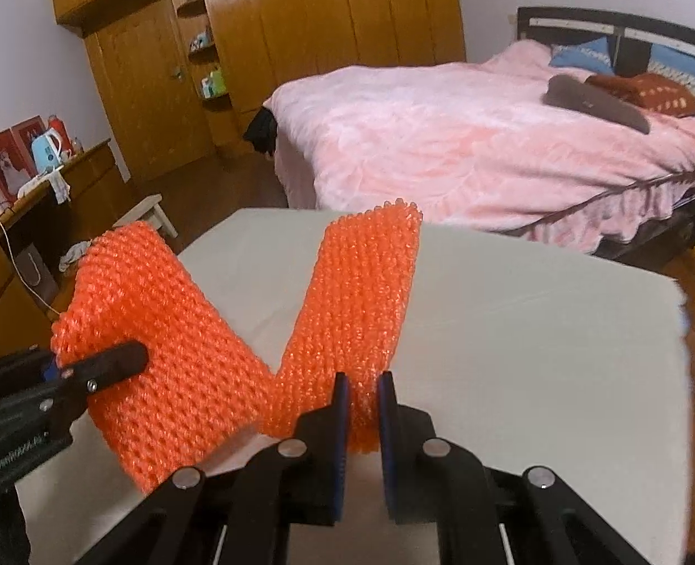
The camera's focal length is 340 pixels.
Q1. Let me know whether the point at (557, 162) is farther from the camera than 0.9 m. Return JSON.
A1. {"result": false}

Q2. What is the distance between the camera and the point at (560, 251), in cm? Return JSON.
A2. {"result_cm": 28.6}

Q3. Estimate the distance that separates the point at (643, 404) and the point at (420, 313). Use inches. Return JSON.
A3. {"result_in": 7.4}

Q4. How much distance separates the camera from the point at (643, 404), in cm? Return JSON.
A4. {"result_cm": 15.4}

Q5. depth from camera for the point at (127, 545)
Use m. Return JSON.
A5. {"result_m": 0.041}

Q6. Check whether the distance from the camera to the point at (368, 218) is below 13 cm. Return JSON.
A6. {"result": false}

